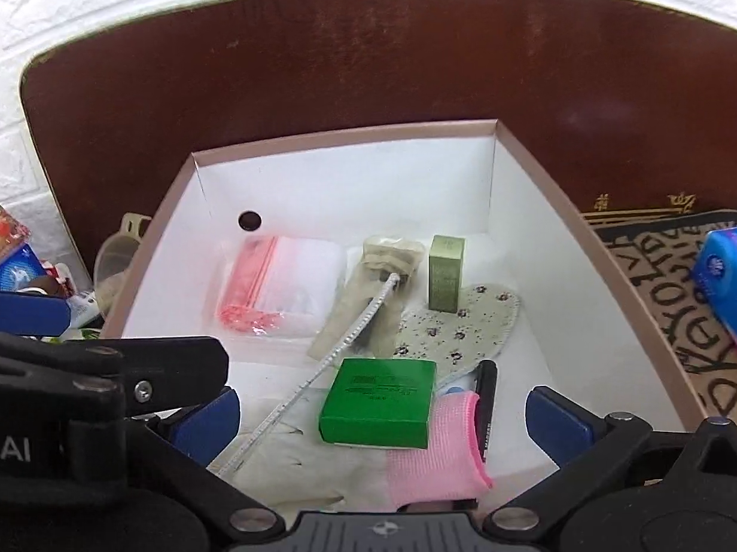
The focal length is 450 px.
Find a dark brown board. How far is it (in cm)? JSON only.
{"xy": [373, 57], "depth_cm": 31.2}
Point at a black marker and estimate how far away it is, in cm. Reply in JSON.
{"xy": [487, 404], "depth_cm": 27.1}
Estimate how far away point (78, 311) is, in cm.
31.7
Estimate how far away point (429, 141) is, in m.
0.35
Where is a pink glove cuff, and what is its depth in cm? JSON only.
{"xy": [445, 445], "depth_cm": 23.6}
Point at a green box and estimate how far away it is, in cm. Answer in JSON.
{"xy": [379, 404], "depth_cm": 23.9}
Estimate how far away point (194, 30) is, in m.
0.28
